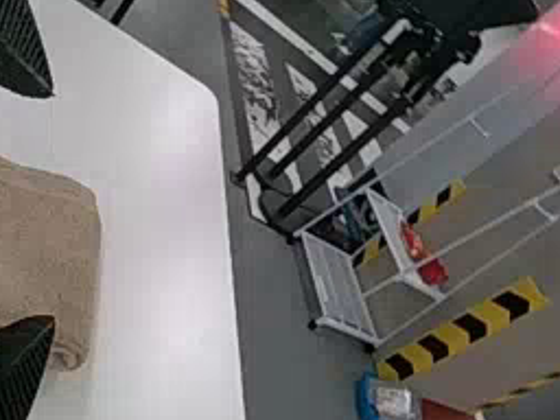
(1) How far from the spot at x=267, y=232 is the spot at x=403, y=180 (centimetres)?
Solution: Roughly 83.1 cm.
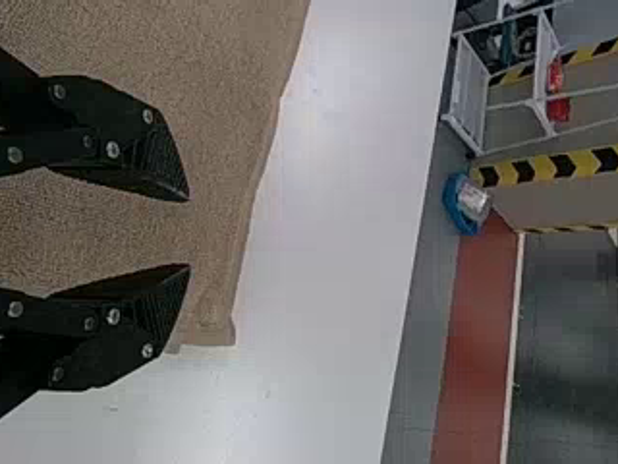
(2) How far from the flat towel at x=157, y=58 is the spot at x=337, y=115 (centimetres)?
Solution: Roughly 17.6 cm.
